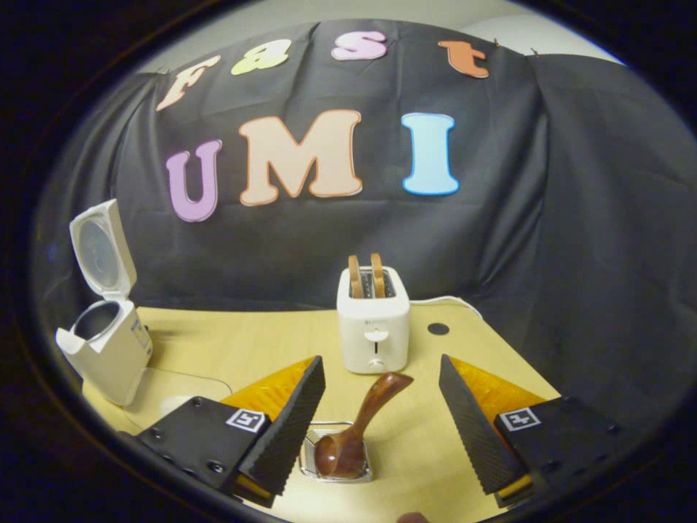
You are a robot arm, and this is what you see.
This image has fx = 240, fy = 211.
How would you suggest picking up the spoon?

Grip it gently by the handle.

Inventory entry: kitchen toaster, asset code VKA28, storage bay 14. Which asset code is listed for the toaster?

VKA28

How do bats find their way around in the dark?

Many bats make high-pitched calls and listen for the echoes that bounce back.

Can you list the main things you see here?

I see a toaster with bread in it, a spoon on a small metal holder, an open-lidded white appliance, a table, a dark curtain with colourful letters, and two gripper fingers.

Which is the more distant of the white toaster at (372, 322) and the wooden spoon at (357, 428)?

The white toaster is further.

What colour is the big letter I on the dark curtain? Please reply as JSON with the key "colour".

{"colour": "light blue"}

